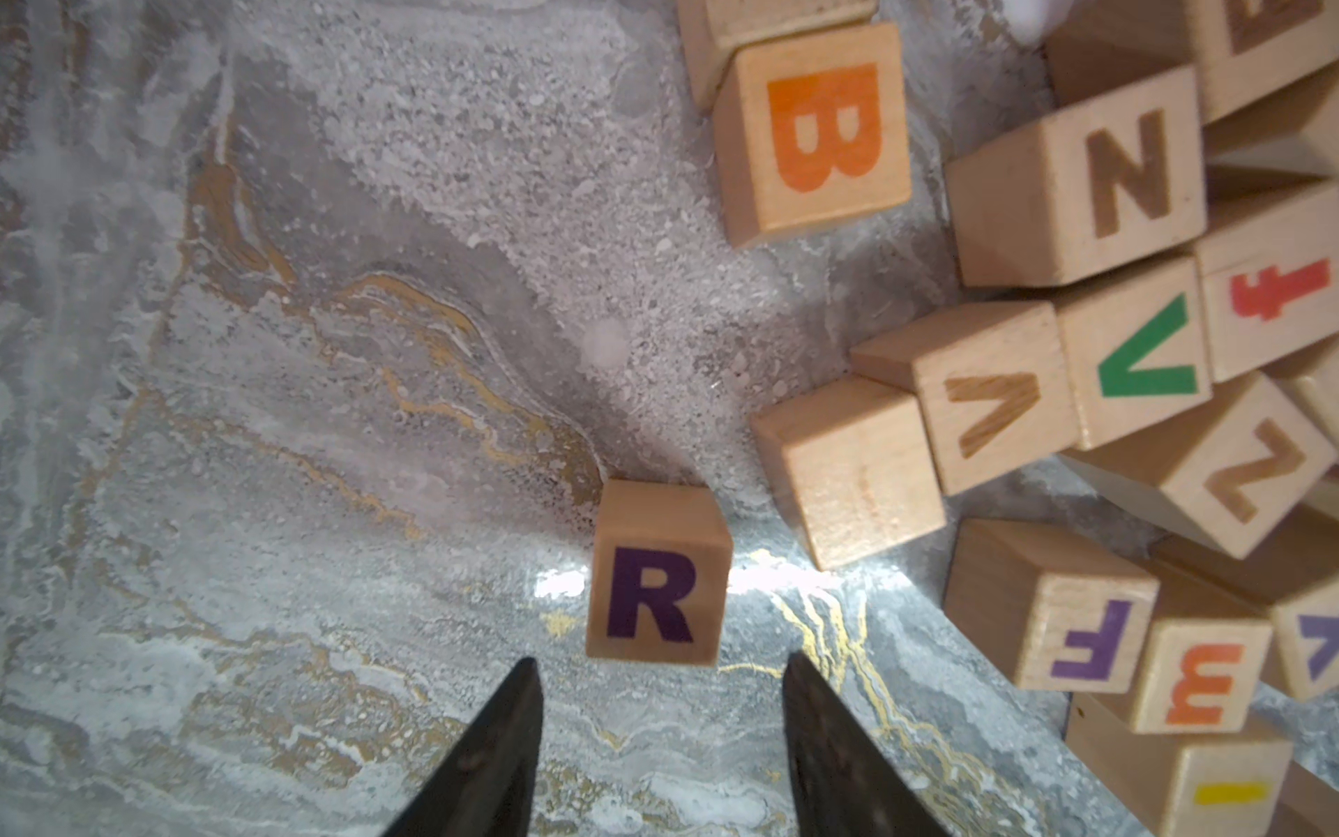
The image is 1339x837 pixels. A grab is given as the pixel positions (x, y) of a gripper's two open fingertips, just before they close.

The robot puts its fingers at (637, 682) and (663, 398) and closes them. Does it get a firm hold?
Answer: Yes

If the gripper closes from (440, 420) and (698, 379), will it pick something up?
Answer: No

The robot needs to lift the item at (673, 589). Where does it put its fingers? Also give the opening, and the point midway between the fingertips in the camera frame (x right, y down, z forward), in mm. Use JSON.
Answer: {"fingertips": [[554, 538], [754, 558]], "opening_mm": 52, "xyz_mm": [-2, 33, 122]}

